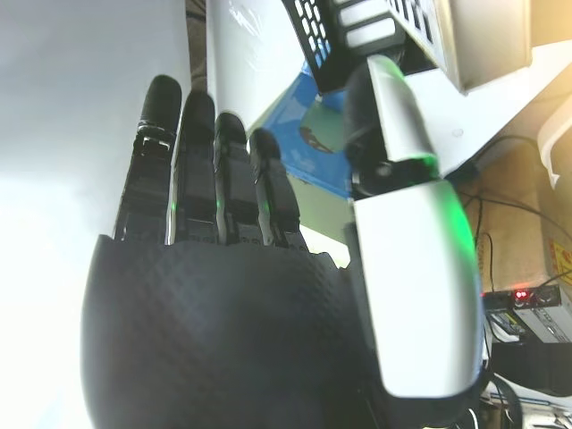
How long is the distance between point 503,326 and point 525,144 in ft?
1.650

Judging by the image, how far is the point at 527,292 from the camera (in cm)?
58.4

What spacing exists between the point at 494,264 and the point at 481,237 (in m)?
0.094

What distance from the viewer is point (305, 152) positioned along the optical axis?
324 millimetres

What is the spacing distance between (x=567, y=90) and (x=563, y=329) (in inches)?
21.92

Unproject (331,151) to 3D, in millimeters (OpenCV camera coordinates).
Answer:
(52, -94, 336)

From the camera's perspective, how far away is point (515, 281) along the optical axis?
23.97 inches

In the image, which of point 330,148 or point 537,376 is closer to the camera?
point 330,148

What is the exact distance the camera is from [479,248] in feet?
2.390

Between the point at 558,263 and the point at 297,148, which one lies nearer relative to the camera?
the point at 297,148

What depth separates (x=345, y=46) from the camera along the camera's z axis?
1.071 ft

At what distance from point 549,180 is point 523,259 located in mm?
238

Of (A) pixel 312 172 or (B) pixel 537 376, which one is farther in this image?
(B) pixel 537 376

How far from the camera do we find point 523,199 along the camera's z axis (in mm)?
685

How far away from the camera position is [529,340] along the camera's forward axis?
2.195 feet

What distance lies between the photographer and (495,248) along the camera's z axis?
68.7cm

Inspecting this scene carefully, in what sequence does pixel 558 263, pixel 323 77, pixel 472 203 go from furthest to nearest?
pixel 472 203, pixel 558 263, pixel 323 77

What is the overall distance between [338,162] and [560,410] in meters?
0.976

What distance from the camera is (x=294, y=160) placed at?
31.3cm

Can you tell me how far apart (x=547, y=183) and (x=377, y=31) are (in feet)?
2.181

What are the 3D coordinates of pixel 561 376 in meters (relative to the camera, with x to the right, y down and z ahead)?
(0.683, 0.364, 0.654)

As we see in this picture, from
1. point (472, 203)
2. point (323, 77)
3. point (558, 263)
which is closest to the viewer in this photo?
point (323, 77)

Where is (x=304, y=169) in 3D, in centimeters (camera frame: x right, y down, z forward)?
(1.8, -6.6, 30.9)
